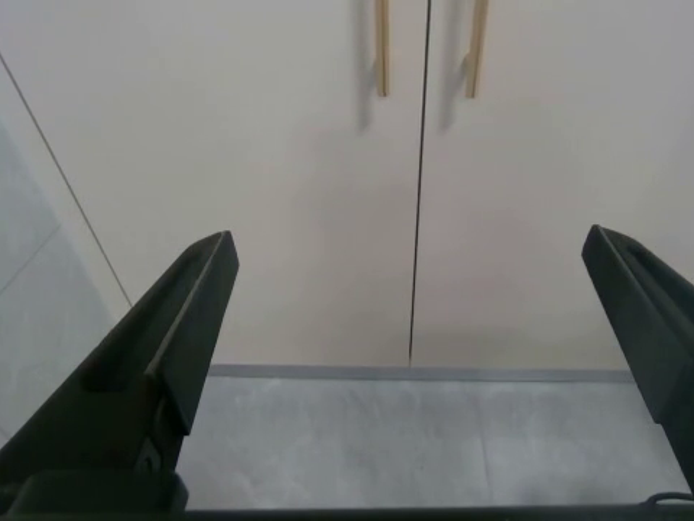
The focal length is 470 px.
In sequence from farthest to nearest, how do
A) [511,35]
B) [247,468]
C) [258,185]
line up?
[247,468] > [258,185] > [511,35]

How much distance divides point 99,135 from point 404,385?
1.931ft

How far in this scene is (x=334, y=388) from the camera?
82.1 cm

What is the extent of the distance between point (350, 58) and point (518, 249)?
282 millimetres

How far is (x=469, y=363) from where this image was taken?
2.260 feet

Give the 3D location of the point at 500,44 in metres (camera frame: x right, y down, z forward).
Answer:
(0.128, -0.180, 0.385)

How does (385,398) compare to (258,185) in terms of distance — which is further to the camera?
(385,398)

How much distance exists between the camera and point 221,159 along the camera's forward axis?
18.87 inches

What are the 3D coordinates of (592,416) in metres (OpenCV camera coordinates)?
(0.406, 0.257, 0.750)

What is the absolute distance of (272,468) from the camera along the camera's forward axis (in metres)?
0.74

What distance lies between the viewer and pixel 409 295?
595mm

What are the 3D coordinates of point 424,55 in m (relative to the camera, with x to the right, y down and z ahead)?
(0.066, -0.173, 0.397)

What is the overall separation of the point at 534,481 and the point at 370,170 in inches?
21.53

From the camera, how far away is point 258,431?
782 mm

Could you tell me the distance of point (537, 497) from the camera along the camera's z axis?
68.4cm

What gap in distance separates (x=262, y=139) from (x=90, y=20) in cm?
16.4

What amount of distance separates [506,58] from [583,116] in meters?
0.10

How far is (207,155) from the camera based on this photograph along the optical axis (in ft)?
1.57

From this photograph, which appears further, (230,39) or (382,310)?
(382,310)

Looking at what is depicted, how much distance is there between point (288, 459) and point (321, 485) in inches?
2.68

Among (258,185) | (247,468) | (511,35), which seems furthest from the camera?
(247,468)

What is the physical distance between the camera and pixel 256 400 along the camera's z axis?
2.682 ft

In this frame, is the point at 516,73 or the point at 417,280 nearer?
the point at 516,73
